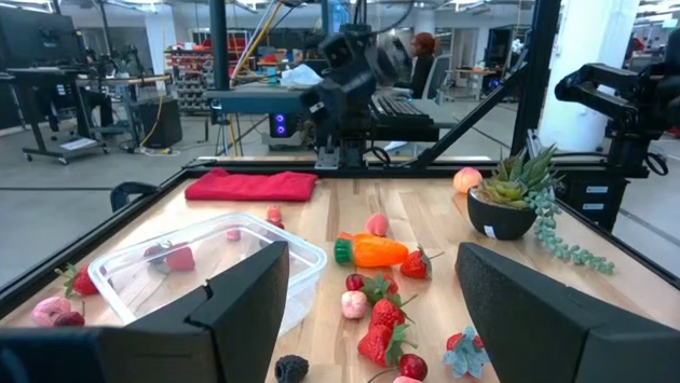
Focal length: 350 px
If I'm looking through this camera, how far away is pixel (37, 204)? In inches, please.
I'd estimate 108.0in.

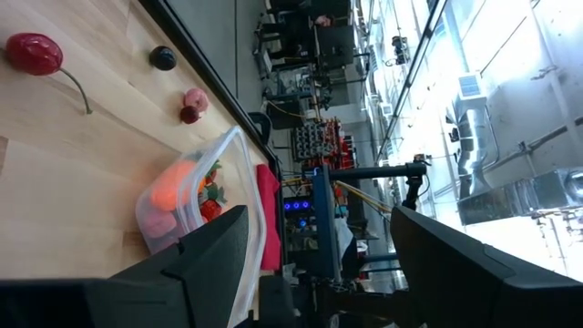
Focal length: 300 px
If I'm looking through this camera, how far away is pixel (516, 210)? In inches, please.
I'd estimate 111.0in.

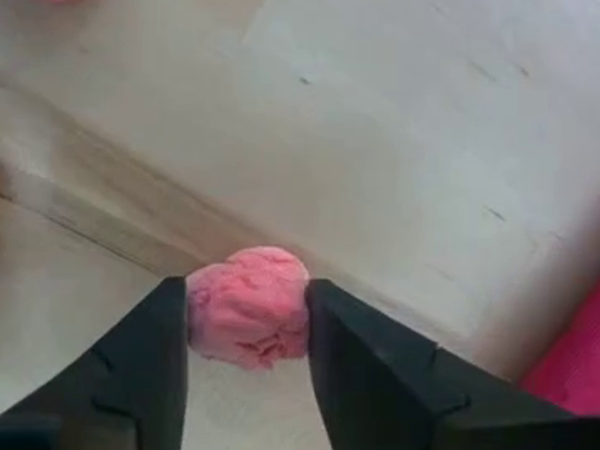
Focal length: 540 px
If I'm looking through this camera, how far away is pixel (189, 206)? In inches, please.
I'd estimate 4.4in.

